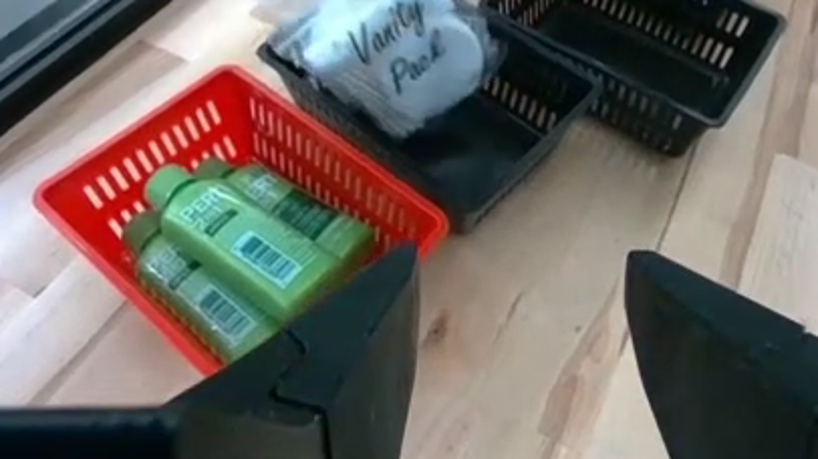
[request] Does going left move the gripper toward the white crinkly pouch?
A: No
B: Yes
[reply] B
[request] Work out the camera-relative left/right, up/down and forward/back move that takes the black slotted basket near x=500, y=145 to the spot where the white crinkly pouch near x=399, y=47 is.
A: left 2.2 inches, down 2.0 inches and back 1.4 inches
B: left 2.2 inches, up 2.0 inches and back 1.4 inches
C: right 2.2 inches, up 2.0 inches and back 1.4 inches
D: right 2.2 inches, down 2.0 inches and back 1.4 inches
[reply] B
